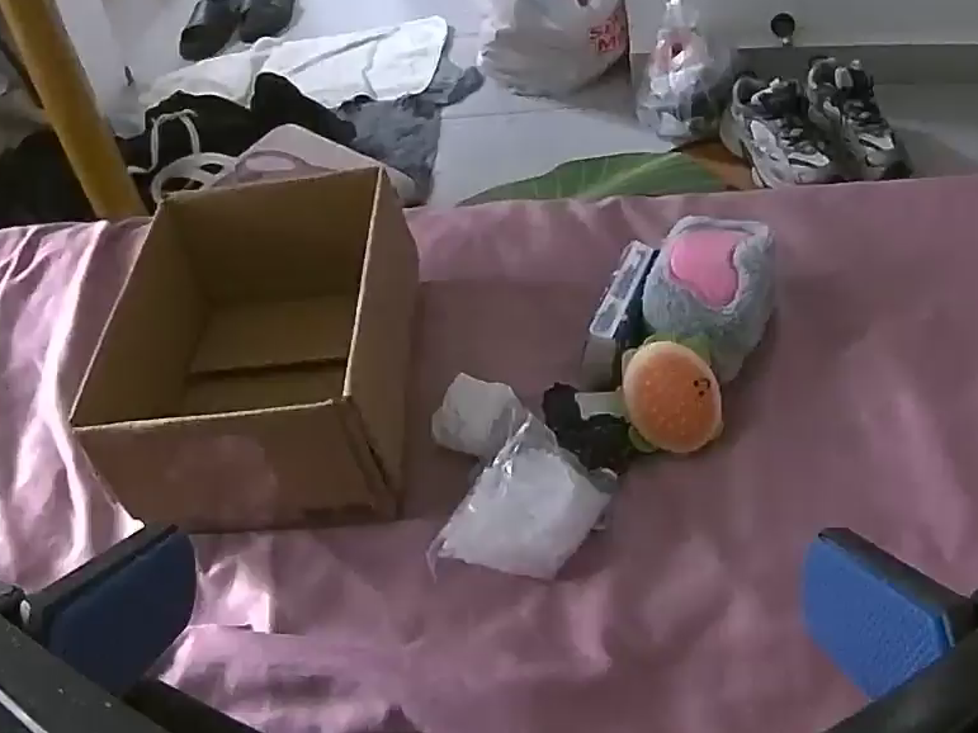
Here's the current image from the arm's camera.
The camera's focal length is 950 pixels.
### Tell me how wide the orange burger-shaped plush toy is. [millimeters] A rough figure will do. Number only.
49

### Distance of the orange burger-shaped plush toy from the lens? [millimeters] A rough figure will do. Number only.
467

